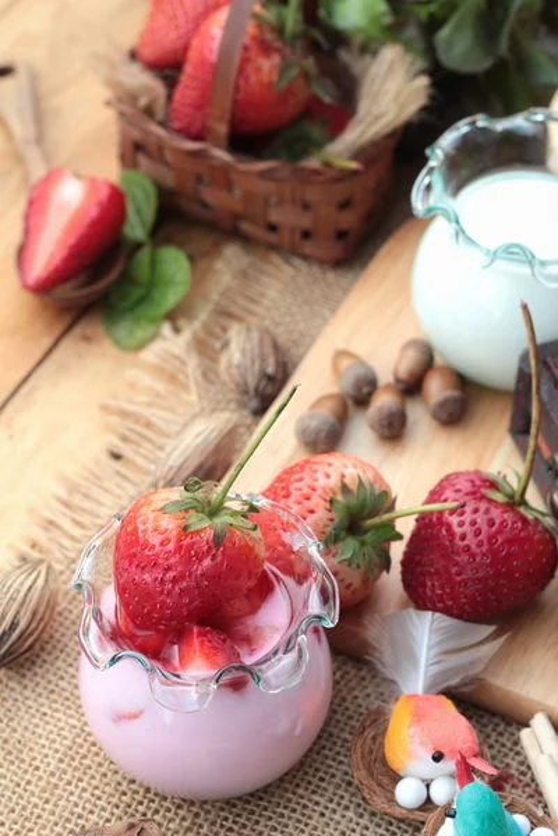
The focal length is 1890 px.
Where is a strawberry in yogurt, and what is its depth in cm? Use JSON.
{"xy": [205, 638], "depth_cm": 46.5}
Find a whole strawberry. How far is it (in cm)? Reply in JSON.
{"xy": [189, 553], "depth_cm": 46.1}
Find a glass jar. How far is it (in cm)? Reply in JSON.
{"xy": [223, 702], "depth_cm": 48.3}
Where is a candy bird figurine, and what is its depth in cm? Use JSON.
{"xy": [421, 686], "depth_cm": 52.8}
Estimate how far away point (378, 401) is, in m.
0.59
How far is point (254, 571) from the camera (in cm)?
46.8
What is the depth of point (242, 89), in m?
0.63
